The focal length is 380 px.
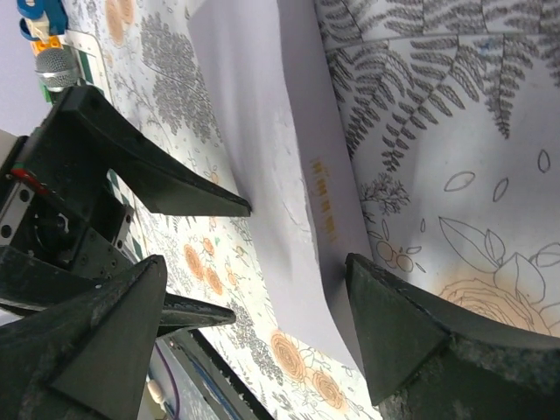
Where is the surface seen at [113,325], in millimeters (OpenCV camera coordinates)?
(-42, 29, 93)

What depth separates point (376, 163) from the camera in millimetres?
159

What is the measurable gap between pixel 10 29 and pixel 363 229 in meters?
0.766

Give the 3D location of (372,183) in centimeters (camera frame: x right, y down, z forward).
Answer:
(3.9, -1.1, 16.4)

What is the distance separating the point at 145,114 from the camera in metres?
0.348

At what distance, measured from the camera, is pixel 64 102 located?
19.3cm

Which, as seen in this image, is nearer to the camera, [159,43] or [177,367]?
[159,43]

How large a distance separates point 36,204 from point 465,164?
0.201 m

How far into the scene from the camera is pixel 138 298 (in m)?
0.112

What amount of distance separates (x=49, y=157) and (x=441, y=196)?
7.15 inches

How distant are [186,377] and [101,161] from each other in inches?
18.82

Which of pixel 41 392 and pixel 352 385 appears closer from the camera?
pixel 41 392

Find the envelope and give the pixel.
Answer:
[268, 131]

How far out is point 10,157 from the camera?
175 mm

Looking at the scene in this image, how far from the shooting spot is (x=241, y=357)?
0.370 metres

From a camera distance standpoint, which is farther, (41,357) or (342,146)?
(342,146)

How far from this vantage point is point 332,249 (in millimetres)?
165

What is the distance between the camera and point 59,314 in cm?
8.3
